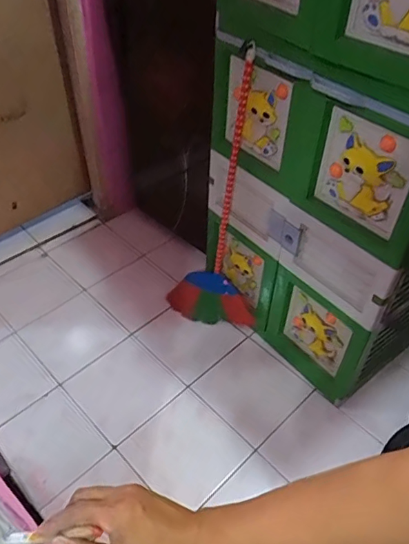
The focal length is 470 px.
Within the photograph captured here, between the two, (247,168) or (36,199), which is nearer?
(247,168)

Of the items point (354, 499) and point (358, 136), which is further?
point (358, 136)

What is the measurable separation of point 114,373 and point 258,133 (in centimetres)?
94.5

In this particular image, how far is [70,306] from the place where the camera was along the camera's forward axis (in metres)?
1.702

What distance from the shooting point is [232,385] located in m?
1.535

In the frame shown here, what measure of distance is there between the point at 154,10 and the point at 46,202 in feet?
3.009

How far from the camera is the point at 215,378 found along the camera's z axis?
1548mm

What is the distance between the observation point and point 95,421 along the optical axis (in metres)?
1.472

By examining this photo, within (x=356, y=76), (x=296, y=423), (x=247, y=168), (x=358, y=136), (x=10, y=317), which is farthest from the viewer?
(x=10, y=317)

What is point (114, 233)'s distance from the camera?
6.748ft

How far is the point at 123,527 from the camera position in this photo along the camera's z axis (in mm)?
412

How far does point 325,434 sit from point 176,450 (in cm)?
46.0

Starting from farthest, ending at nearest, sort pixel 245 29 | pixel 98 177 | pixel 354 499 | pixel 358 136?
pixel 98 177 > pixel 245 29 > pixel 358 136 > pixel 354 499

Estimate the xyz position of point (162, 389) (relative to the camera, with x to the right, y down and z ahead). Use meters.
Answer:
(-0.141, 0.395, 1.573)

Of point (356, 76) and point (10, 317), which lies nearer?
point (356, 76)

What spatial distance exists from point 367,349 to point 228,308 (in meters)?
0.495

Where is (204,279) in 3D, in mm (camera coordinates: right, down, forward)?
(0, 27, 1629)

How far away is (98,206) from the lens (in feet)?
6.846

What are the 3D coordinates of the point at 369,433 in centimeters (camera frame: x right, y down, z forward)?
(50.8, 49.8, 144.0)

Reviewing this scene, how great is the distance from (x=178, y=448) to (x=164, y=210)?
1.009 meters

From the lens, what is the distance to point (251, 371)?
5.159 feet

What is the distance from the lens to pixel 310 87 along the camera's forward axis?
3.355ft

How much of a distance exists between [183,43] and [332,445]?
1.338m
